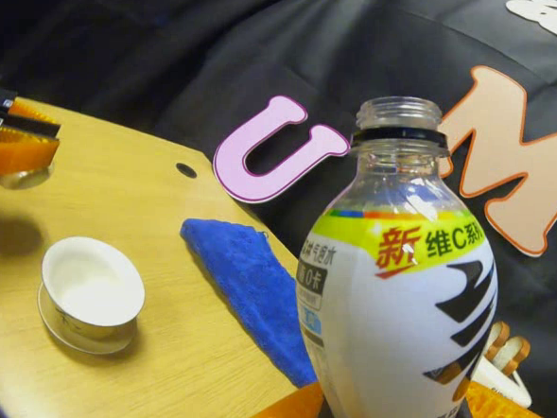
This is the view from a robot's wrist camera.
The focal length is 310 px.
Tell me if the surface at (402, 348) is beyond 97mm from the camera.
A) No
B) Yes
A)
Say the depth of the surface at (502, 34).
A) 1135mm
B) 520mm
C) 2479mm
B)
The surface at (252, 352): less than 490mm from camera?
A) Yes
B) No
A)
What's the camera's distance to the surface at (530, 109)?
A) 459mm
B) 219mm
A)
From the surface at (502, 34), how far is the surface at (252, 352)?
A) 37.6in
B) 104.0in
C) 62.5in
A)
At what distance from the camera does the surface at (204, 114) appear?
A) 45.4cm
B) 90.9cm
B)
